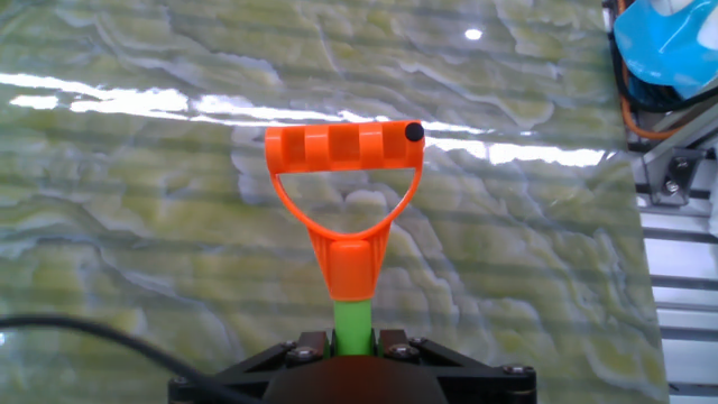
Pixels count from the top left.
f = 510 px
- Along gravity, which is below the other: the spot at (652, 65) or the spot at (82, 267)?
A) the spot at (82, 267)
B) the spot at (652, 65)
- A
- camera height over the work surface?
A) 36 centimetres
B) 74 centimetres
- A
